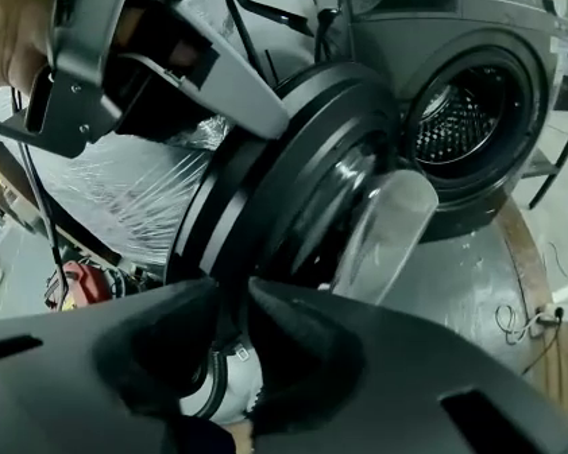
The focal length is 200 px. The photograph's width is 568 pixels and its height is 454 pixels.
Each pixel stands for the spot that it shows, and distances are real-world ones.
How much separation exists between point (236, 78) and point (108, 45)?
6.2cm

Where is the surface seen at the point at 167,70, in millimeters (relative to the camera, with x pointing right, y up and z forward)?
(-51, 72, 65)

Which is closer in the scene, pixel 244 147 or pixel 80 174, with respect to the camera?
pixel 244 147

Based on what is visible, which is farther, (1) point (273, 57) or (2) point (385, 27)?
(1) point (273, 57)

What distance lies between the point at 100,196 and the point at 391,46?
63.2 cm

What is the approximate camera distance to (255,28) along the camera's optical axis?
2.047ft

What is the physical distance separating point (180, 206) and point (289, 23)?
929mm

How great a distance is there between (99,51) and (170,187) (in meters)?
0.31

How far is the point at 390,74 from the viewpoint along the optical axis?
293 mm

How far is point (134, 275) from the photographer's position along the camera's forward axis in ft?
2.45

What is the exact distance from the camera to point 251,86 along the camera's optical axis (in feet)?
0.29

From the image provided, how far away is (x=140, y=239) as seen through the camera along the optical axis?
0.44 m

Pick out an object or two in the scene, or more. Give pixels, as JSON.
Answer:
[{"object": "dark grey washing machine", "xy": [463, 42]}, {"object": "clear glass bowl", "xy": [389, 237]}]

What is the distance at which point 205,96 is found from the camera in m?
0.08

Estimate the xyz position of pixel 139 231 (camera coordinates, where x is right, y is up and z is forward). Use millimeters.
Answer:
(-341, -24, 413)

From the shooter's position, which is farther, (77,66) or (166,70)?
(166,70)

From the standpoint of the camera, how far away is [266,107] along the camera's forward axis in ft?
0.33

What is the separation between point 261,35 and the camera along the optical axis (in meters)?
0.65
